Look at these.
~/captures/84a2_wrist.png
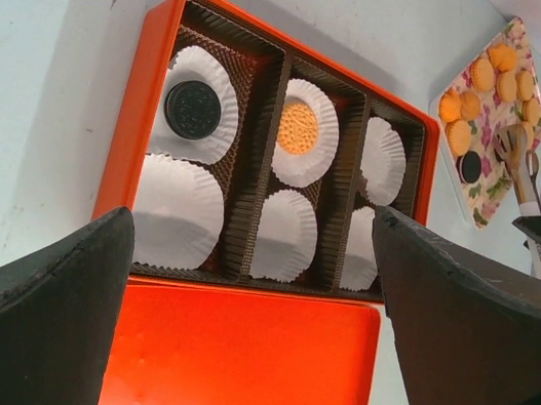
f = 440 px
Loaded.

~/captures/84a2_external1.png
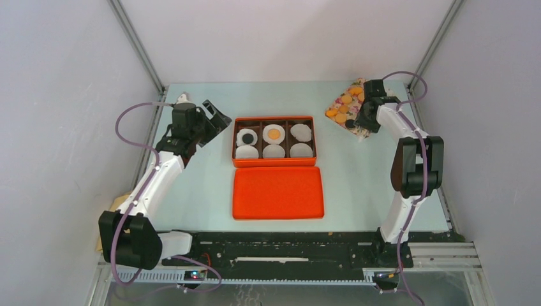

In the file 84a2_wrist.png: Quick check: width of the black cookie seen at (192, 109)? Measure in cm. Approximately 4.7 cm.
